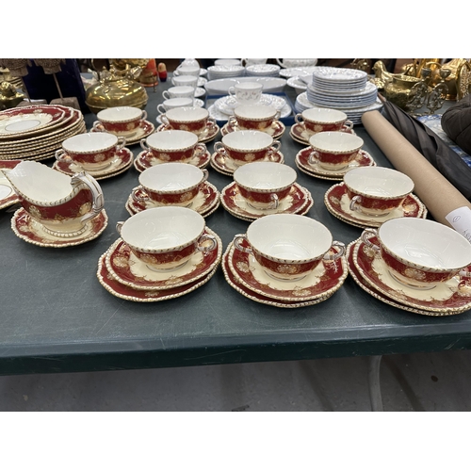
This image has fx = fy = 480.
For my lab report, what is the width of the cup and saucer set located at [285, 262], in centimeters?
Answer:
17.6
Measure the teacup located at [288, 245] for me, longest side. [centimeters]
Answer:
16.9
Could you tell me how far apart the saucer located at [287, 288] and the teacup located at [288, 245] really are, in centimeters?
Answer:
10.3
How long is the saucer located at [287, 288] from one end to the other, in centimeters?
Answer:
15.6
